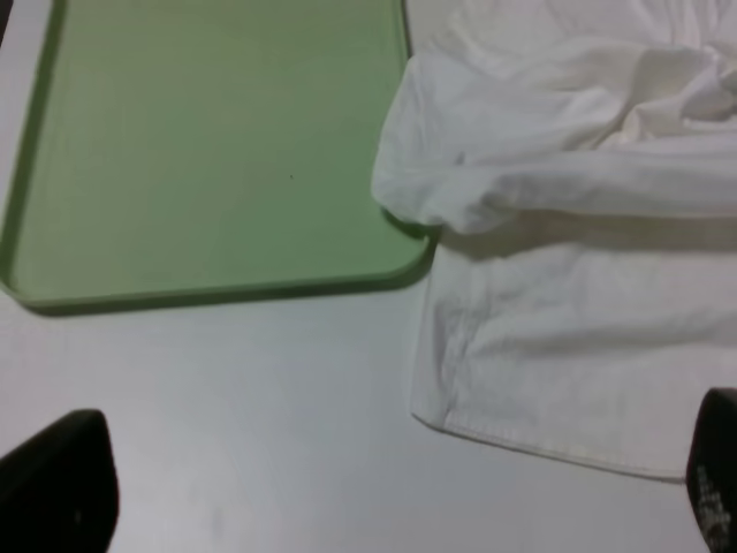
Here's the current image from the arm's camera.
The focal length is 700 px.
Q: At which pixel can you see the tray, and how far away, in mm? Return JSON.
A: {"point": [209, 151], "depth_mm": 472}
Q: How far away does the spot at (488, 477) sit from the point where this was shot? [mm] Return JSON.
A: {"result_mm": 359}
Q: Work out how far the spot at (143, 153) is from the camera's viewpoint. [mm] Return JSON.
A: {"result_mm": 474}
